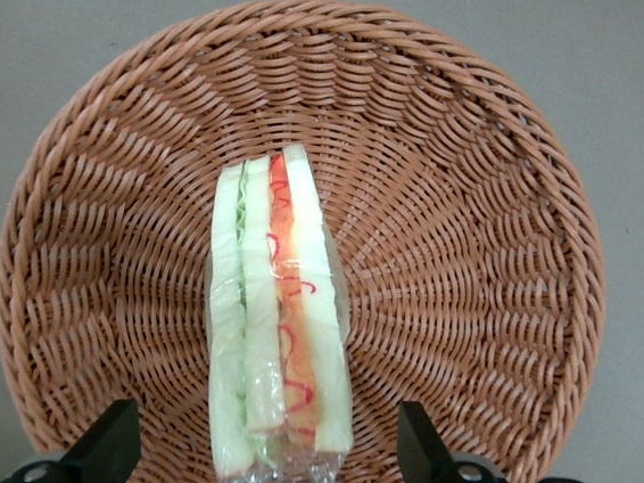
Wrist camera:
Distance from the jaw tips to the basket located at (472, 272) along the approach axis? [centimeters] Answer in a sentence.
It's 9.3 centimetres.

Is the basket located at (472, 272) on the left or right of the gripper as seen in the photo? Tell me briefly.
Right for the basket located at (472, 272).

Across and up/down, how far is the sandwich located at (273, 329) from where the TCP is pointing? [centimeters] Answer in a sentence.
Shift 0.1 centimetres right and 3.1 centimetres up.

